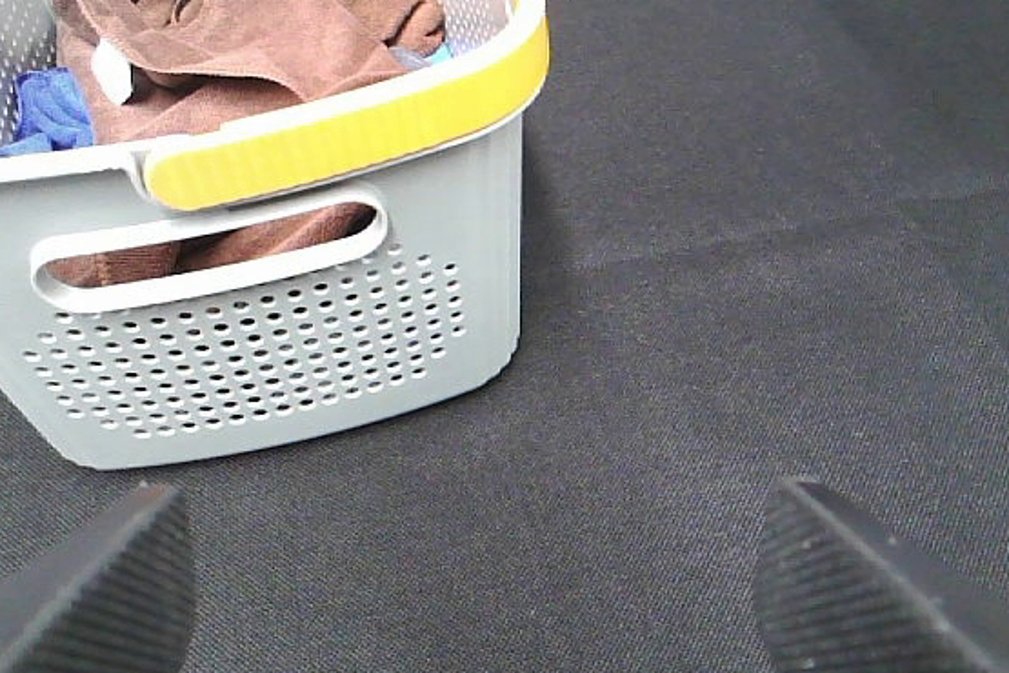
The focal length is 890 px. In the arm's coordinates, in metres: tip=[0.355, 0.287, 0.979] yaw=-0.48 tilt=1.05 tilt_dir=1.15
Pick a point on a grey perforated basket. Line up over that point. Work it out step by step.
Grey perforated basket: pixel (279, 353)
Where the gripper would land: below the image
Gap right in the image ≈ -0.094 m
Gap up in the image ≈ 0.167 m
Image right, in the arm's axes = (cos(yaw), sin(yaw)) = (cos(-0.48), sin(-0.48)) = (0.887, -0.462)
Image up, in the arm's axes = (-sin(yaw), cos(yaw)) = (0.462, 0.887)
Move = gap right · image right + gap up · image up = -0.094 · (0.887, -0.462) + 0.167 · (0.462, 0.887) = (-0.006, 0.192) m
Goal = tip + move = (0.355, 0.287) + (-0.006, 0.192) = (0.349, 0.479) m
Length of the move = √((-0.006)² + 0.192²) = 0.192 m
Already lined up (within 0.02 m)? 0.192 ≥ 0.02, so no
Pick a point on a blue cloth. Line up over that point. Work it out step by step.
Blue cloth: pixel (46, 106)
Where the gripper would land: below the image
Gap right in the image ≈ -0.240 m
Gap up in the image ≈ 0.333 m
Image right, in the arm's axes = (cos(yaw), sin(yaw)) = (cos(-0.48), sin(-0.48)) = (0.887, -0.462)
Image up, in the arm's axes = (-sin(yaw), cos(yaw)) = (0.462, 0.887)
Move = gap right · image right + gap up · image up = -0.240 · (0.887, -0.462) + 0.333 · (0.462, 0.887) = (-0.059, 0.406) m
Goal = tip + move = (0.355, 0.287) + (-0.059, 0.406) = (0.296, 0.693) m
Length of the move = √((-0.059)² + 0.406²) = 0.410 m
Already lined up (within 0.02 m)? 0.410 ≥ 0.02, so no
